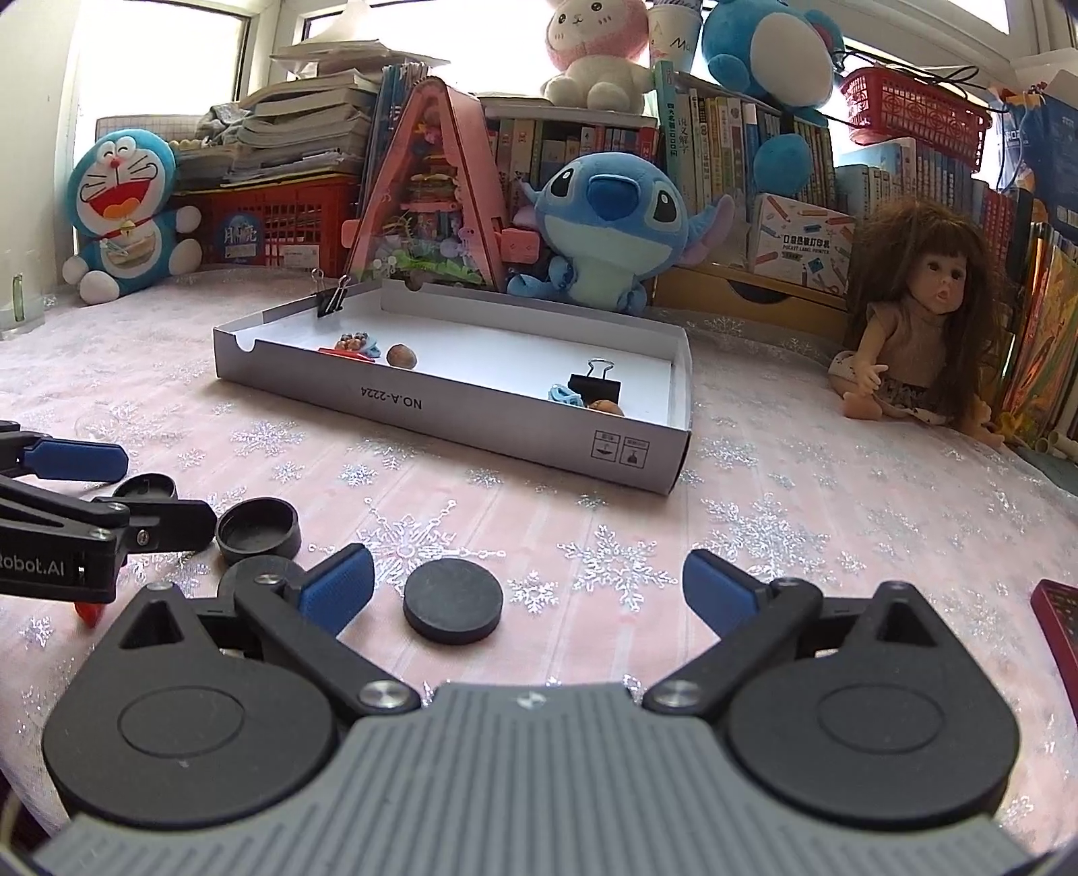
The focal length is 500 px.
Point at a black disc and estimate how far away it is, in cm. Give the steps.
Position in the image: (453, 600)
Endpoints: (403, 594), (502, 609)
Size in pixels = √((502 − 403)² + (609 − 594)²) = 100 px
Physical size ≈ 3.2 cm
Depth = focal length × physical size ÷ size in pixels = 500 × 3.2 ÷ 100 = 16.0 cm
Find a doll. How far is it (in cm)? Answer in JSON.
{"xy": [924, 317], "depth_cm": 37.3}
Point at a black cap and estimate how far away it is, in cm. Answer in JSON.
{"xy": [258, 529], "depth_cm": 16.8}
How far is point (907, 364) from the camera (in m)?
0.391
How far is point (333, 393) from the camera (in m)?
0.263
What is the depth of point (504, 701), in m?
0.053
